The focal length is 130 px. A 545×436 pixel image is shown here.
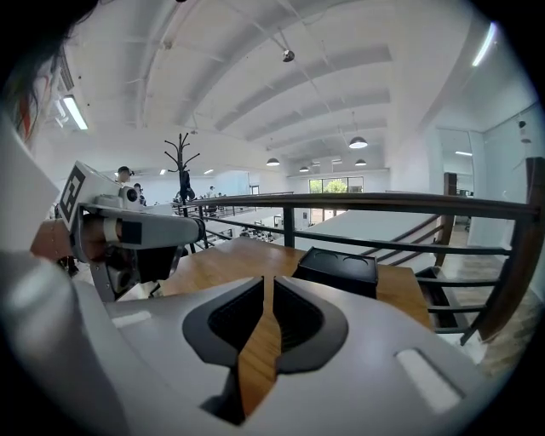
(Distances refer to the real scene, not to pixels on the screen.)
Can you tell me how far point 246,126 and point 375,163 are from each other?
5539 millimetres

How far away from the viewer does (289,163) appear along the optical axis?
233.51 inches

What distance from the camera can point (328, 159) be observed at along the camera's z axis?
5.596 meters

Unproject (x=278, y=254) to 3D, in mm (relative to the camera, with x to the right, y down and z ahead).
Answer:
(33, 196, 649)

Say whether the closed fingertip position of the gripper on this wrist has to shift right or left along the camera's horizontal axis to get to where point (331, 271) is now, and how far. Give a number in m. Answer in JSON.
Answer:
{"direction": "right", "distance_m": 0.190}

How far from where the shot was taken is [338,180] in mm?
5646

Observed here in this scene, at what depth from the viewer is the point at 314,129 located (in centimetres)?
419.3

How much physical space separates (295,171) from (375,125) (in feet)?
12.644

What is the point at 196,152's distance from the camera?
12.816 feet

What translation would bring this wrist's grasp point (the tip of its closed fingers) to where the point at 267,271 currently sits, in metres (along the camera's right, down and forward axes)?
(-0.012, 0.171, 0.394)

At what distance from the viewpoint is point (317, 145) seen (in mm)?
5279

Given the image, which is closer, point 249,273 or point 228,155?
point 249,273

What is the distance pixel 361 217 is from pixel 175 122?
5.362m

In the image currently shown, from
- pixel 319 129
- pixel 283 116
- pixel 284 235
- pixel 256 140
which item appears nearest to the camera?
pixel 284 235

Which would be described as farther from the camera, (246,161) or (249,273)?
(246,161)

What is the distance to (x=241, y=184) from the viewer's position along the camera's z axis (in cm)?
530.5

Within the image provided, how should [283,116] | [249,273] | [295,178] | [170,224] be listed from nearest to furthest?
[170,224] → [249,273] → [283,116] → [295,178]

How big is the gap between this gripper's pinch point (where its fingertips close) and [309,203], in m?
0.596

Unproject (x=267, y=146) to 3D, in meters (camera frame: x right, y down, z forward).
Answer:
(-0.216, -3.245, 5.588)

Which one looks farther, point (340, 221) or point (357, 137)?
point (357, 137)

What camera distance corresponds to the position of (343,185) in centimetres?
557.6

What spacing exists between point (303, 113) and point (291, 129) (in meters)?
0.911

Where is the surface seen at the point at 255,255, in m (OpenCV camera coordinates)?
(-0.089, 0.202, 0.639)

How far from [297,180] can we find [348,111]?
3569mm

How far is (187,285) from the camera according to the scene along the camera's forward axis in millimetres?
399

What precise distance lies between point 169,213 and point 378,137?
6.989m

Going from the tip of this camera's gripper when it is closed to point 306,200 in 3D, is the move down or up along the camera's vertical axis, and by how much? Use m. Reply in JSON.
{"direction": "up", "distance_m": 0.136}
